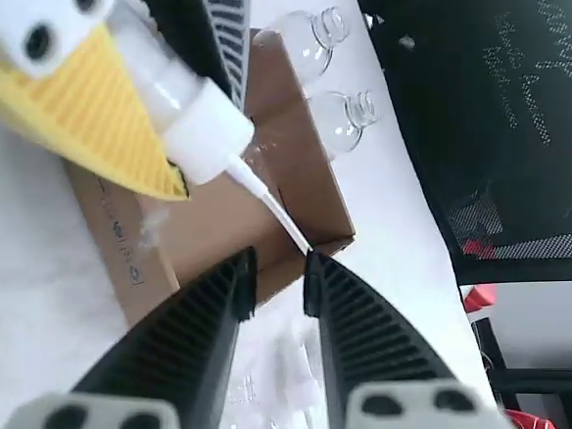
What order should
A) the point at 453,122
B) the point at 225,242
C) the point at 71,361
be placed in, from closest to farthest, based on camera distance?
the point at 71,361, the point at 225,242, the point at 453,122

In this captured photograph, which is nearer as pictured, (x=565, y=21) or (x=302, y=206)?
(x=302, y=206)

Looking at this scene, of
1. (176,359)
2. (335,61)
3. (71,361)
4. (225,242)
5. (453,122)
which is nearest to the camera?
(176,359)

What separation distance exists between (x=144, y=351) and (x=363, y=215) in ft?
1.094

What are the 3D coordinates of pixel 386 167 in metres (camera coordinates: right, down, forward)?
(0.104, -0.048, 0.455)

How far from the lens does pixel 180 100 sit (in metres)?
0.100

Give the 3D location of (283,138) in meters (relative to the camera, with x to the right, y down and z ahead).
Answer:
(-0.002, -0.056, 0.323)

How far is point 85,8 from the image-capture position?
0.220 ft

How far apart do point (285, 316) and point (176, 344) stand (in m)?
0.228

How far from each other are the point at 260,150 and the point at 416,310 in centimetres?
22.4

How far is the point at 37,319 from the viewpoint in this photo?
210 millimetres

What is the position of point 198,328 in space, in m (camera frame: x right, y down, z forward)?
(-0.019, 0.025, 0.096)

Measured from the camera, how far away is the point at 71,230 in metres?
0.230

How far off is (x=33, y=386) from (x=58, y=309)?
0.035 meters

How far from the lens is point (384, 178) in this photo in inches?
17.64

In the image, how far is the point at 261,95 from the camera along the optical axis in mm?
322

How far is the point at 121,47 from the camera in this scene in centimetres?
9.3

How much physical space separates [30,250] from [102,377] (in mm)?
162

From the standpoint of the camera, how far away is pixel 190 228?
279 millimetres

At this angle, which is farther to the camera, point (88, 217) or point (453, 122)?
point (453, 122)

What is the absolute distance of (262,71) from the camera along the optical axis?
1.032ft

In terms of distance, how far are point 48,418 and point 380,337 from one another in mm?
62

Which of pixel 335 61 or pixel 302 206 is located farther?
pixel 335 61
